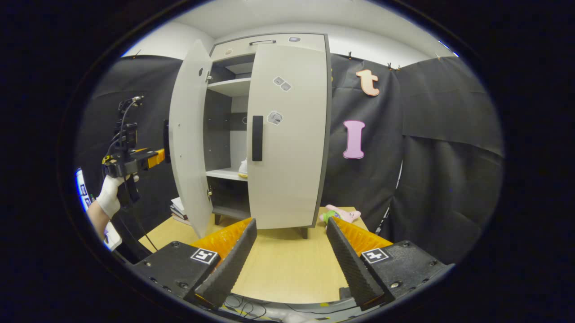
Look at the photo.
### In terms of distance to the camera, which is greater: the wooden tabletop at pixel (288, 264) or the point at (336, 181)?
The point at (336, 181)

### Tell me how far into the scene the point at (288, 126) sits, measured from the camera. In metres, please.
Roughly 0.438 m

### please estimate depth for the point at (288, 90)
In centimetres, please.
Roughly 40.3 cm

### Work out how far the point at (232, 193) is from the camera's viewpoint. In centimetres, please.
Roughly 79.3 cm

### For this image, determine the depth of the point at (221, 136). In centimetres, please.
Roughly 69.3 cm

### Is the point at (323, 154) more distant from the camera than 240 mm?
Yes

